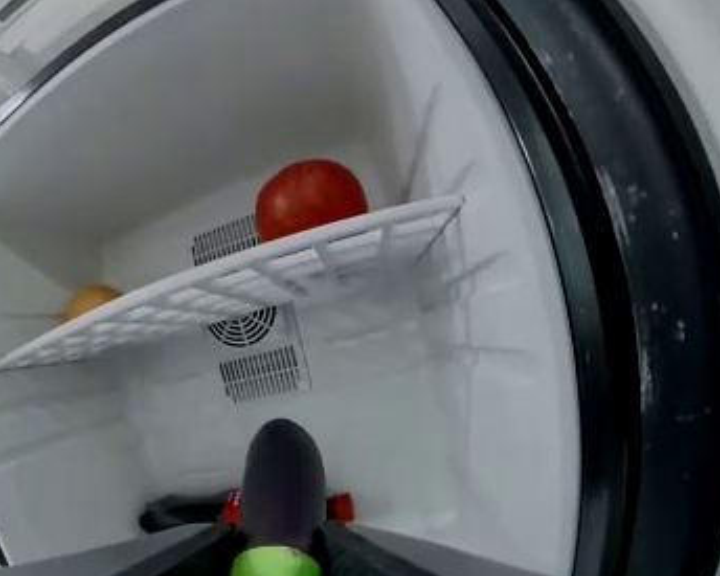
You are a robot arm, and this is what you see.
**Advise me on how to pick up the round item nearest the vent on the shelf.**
Grip it gently around its sides and lift it clear of the shelf so it doesn't bruise or roll off.

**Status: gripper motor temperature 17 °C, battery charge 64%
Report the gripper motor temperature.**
17 °C

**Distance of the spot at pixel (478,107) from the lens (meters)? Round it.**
0.12 m.

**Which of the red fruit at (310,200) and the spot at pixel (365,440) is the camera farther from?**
The spot at pixel (365,440).

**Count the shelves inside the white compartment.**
One shelf

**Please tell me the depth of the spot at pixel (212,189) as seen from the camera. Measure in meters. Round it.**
0.33 m.

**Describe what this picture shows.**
A gripper holds a dark purple eggplant with a green end inside a white mini fridge, with a red fruit and a yellowish round item on a slatted shelf and a dark object with red parts below.

